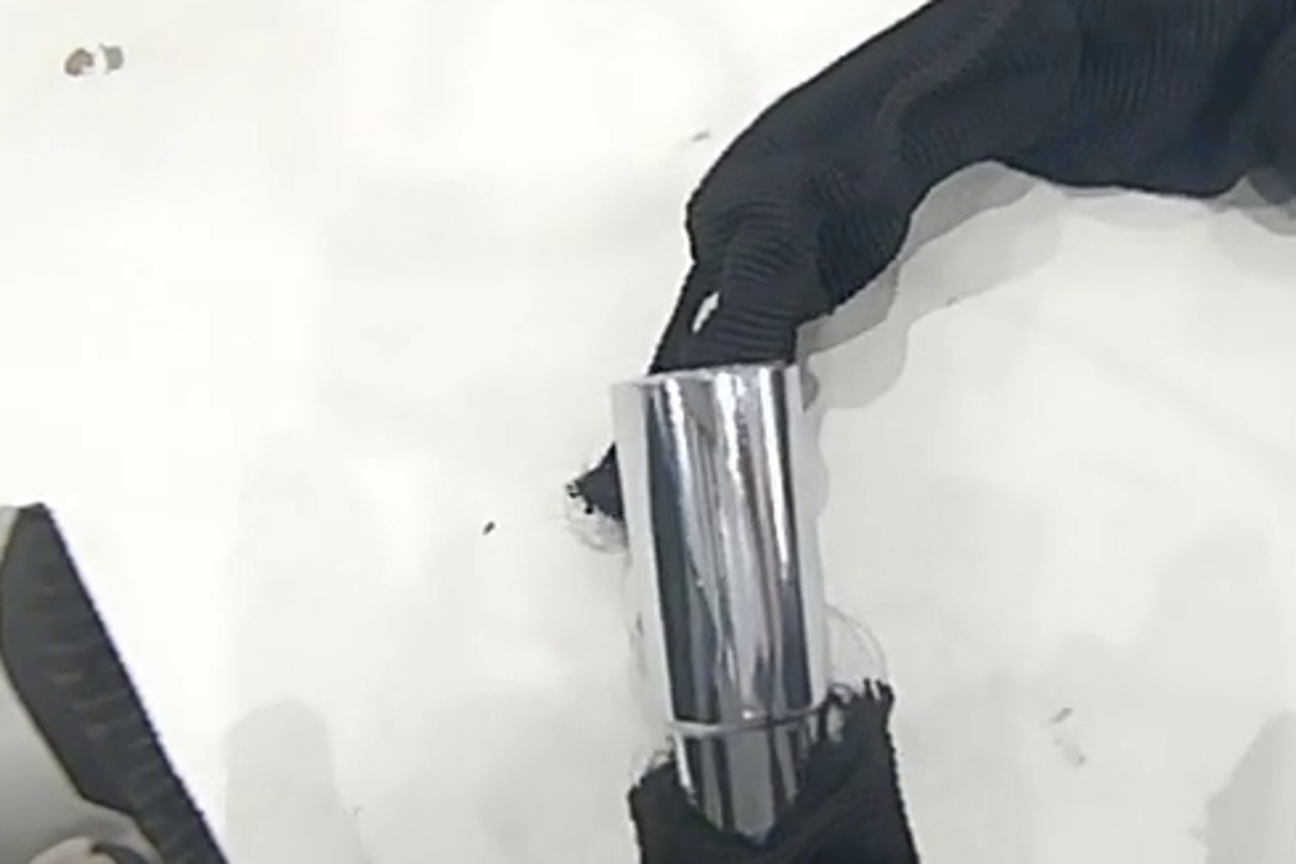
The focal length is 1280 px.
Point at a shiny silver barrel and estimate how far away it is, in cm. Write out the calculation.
Location: (732, 655)
Endpoints: (702, 369), (752, 835)
Apparent size = √((752 − 702)² + (835 − 369)²) = 469 px
Real size ≈ 4.3 cm
Depth = focal length × real size ÷ apparent size = 1280 × 4.3 ÷ 469 = 11.7 cm
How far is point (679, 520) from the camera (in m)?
0.118
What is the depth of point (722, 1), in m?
0.187
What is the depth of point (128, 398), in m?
0.169
